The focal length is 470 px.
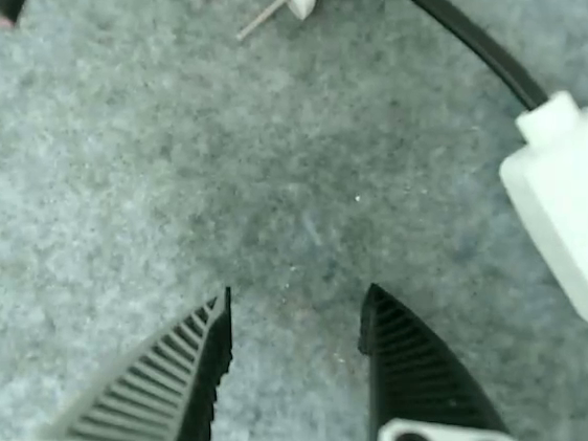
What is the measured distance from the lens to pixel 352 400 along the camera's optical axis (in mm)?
119

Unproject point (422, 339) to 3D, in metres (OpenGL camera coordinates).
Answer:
(0.023, -0.022, -0.088)

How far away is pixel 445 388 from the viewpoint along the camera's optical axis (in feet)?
0.250

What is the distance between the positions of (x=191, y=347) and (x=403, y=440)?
42mm

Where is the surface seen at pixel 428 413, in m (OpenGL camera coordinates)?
(0.020, -0.029, -0.072)

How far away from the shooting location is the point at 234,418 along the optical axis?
12.0cm

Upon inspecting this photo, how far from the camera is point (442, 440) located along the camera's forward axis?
0.063 m

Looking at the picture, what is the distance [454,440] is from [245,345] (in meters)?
0.063

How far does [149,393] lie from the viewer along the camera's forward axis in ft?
0.256

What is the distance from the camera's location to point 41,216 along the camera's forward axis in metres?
0.113

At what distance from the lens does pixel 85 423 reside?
0.234 feet

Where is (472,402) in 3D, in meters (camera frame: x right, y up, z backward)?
(0.027, -0.027, -0.073)

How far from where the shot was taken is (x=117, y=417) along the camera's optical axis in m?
0.073

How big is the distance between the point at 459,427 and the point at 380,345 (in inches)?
0.83

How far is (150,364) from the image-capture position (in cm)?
8.4
